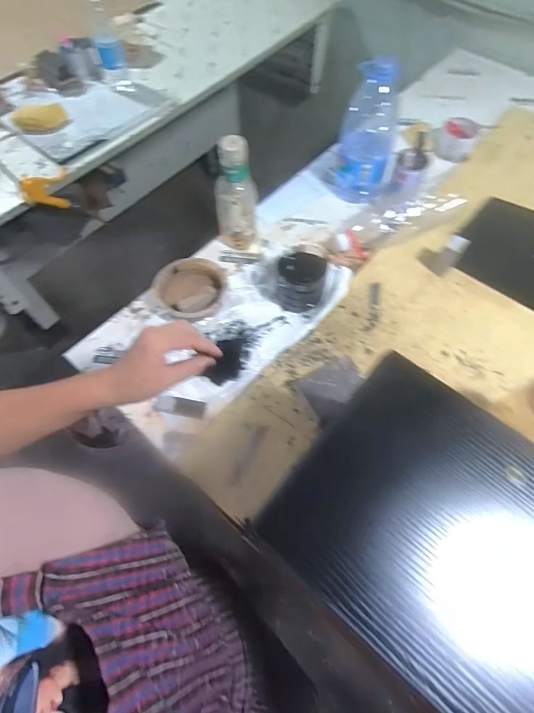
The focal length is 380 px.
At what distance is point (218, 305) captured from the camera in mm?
685

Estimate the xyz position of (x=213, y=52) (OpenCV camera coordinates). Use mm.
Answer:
(-174, -990, 1251)

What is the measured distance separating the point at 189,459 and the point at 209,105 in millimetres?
1638

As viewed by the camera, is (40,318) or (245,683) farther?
(40,318)

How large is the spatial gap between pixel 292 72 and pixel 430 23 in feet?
1.800

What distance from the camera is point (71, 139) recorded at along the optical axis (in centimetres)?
95.7

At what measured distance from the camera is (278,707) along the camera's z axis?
1.758 ft

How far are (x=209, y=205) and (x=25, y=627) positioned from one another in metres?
2.101

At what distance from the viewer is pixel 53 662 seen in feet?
0.743

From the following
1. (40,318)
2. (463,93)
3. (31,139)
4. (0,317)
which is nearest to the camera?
(31,139)

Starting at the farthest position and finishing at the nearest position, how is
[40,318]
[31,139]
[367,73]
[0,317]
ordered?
[0,317]
[40,318]
[31,139]
[367,73]

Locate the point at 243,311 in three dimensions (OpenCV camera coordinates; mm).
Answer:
(-44, -83, 708)

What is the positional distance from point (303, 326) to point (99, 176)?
0.829m

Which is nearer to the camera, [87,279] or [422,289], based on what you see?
[422,289]

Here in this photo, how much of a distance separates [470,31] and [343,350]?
3.620 ft

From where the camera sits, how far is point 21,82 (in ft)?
3.638

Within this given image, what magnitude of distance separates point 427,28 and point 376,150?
67.4cm

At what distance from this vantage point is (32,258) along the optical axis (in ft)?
4.327

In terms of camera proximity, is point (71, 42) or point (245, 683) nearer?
point (245, 683)

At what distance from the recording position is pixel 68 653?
0.771ft

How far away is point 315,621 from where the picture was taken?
124.4cm

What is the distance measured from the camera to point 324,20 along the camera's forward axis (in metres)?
1.383

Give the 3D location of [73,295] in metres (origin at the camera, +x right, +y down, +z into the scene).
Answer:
(-0.965, -0.303, 1.911)
